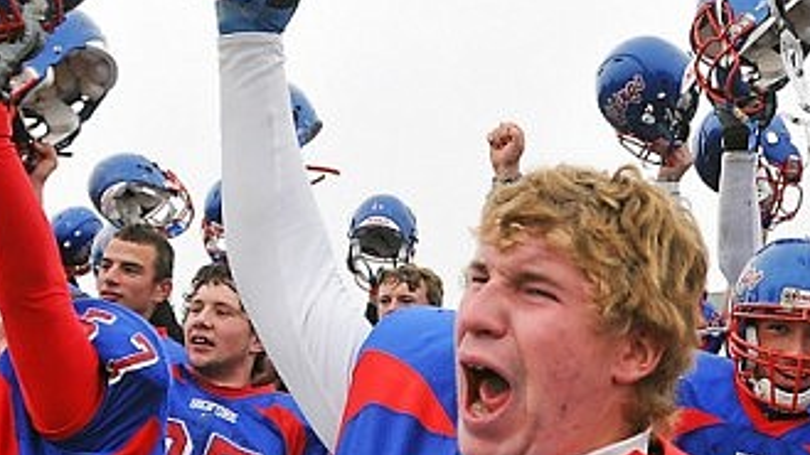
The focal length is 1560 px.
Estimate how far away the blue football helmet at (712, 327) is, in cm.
694.5
